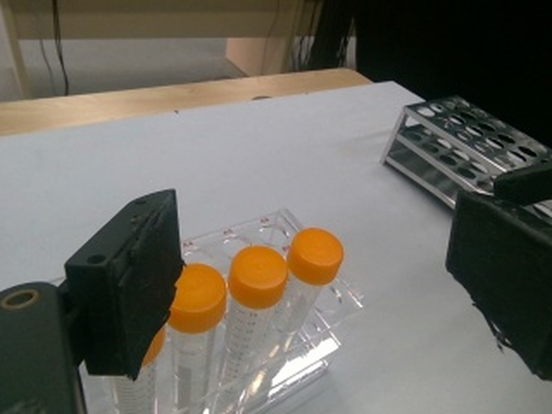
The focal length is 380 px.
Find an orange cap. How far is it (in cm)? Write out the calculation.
Position in the image: (199, 306)
Opposite edges: (197, 264), (197, 332)
Size in the image = 332 - 264 = 68 px
True size ≈ 2.1 cm
Depth = focal length × true size / size in the image = 380 × 2.1 / 68 = 11.7 cm
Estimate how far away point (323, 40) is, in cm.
149.8
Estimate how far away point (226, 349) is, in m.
0.159
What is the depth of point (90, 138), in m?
0.365
